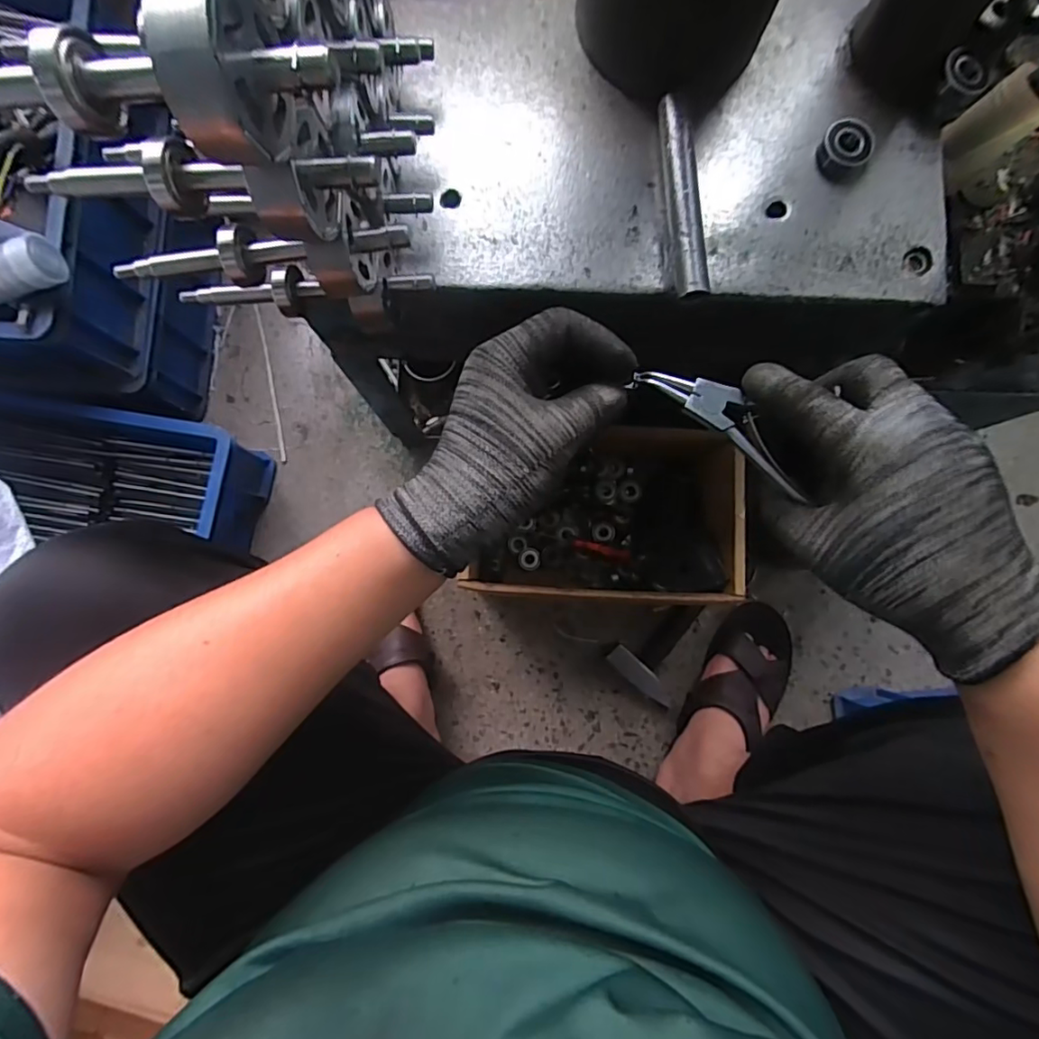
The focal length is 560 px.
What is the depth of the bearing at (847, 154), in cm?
38.3
